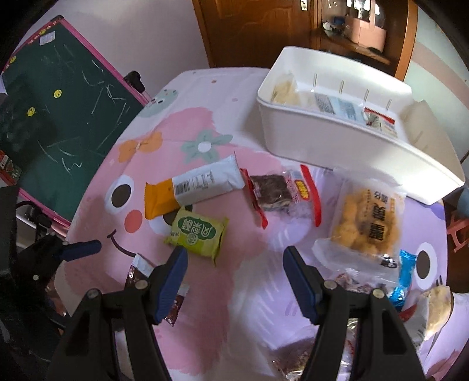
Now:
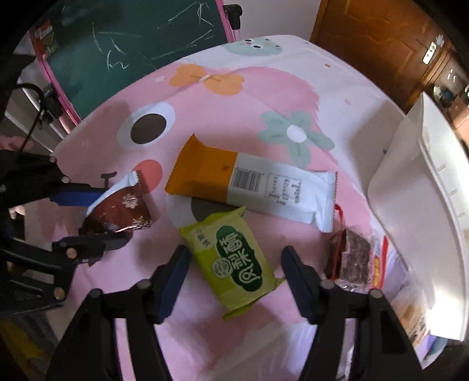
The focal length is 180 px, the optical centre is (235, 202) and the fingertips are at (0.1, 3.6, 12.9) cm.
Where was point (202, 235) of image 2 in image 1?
[173, 232]
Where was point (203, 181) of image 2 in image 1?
[162, 202]
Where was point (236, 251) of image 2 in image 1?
[192, 226]
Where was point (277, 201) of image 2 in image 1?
[202, 188]
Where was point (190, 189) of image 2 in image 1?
[158, 210]
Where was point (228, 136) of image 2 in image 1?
[167, 172]
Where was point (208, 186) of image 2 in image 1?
[165, 203]
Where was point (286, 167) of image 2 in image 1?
[201, 168]
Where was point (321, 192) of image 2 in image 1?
[229, 168]
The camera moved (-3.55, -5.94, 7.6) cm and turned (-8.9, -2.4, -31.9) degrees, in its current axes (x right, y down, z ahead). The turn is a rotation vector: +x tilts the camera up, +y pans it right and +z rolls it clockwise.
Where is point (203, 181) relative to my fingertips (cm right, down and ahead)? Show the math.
In image 1: (162, 202)
Lens distortion: too large to triangulate
Depth ≈ 12.4 cm
Right of the camera = (x − centre x) × depth ÷ focal length = (203 − 235) × 12.4 ÷ 180 = -2.2 cm
Down from the camera = (y − centre y) × depth ÷ focal length = (181 − 202) × 12.4 ÷ 180 = -1.4 cm
From the fingertips = (right, down, depth) − fingertips = (-2.2, -1.4, 12.4) − (0.1, 3.6, 12.9) = (-2.3, -5.0, -0.5) cm
Between the fingers? no
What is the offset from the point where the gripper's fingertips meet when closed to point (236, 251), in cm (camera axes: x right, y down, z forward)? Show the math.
In image 1: (192, 226)
Lens distortion: small
Without the rotation = (192, 226) rotated by (8.9, 2.4, 31.9) degrees = (201, 175)
Shift in y = 175 − 251 = -76 px
Pixels from centre = 175 − 202 = -27 px
Depth = (focal length × move down − pixels from centre × move ahead) ÷ shift = (180 × (-5.94) − (-27) × 7.6) ÷ (-76) = (-1069.2 − (-205.2)) ÷ (-76) = -864 ÷ (-76) = 11.4 cm
Right of the camera = (x − centre x) × depth ÷ focal length = (236 − 235) × 11.4 ÷ 180 = 0.1 cm
Down from the camera = (y − centre y) × depth ÷ focal length = (251 − 202) × 11.4 ÷ 180 = 3.1 cm
From the fingertips = (right, down, depth) − fingertips = (0.1, 3.1, 11.4) − (0.1, 3.6, 12.9) = (0.0, -0.5, -1.5) cm
Between the fingers? yes
